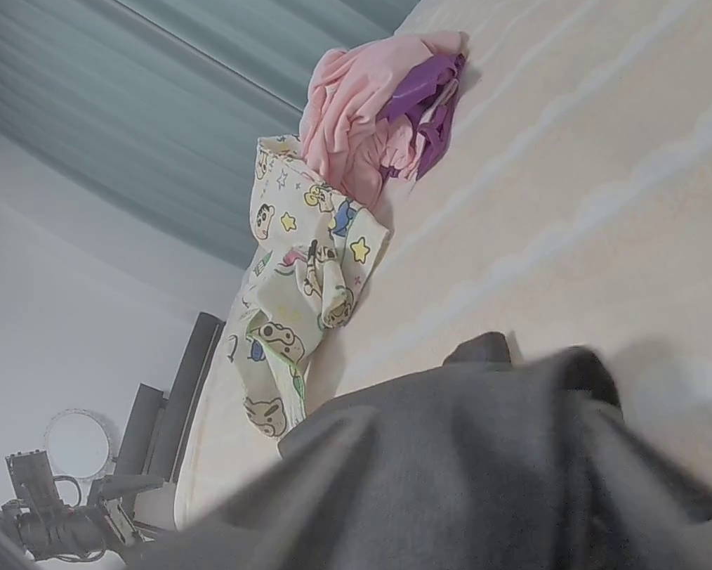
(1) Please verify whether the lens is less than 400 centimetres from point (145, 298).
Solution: Yes
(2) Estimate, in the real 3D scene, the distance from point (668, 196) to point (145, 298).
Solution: 316.8 centimetres
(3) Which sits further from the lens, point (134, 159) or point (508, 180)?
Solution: Point (134, 159)
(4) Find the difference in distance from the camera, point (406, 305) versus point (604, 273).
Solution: 12.8 centimetres
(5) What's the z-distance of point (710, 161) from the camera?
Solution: 7.7 centimetres
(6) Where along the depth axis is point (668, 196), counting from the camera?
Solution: 9.1 centimetres
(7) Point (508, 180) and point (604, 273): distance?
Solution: 9.1 centimetres
